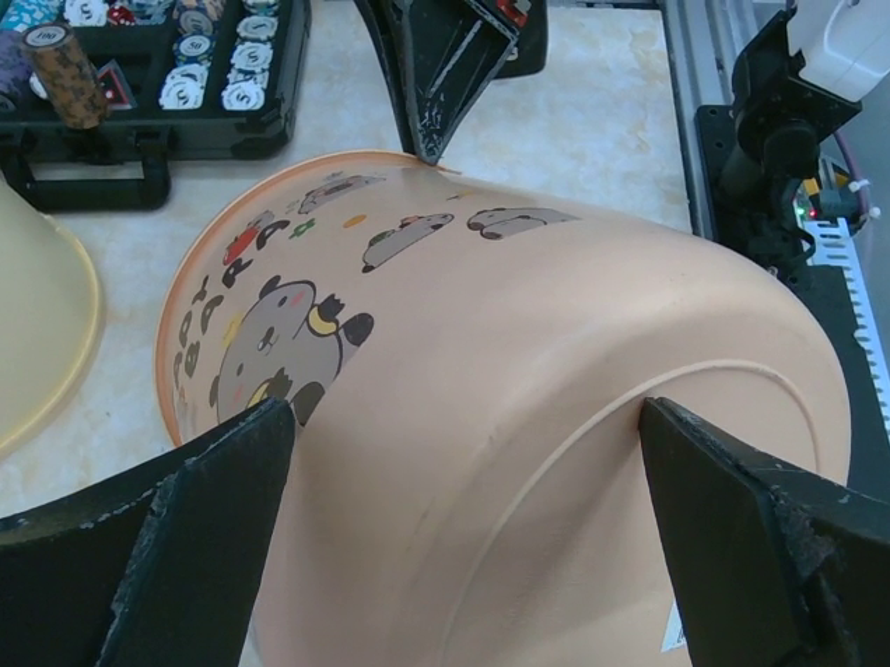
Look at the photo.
Input: Determine the axial distance between the fingertips and the container at (463,315).
Output: 1.1 cm
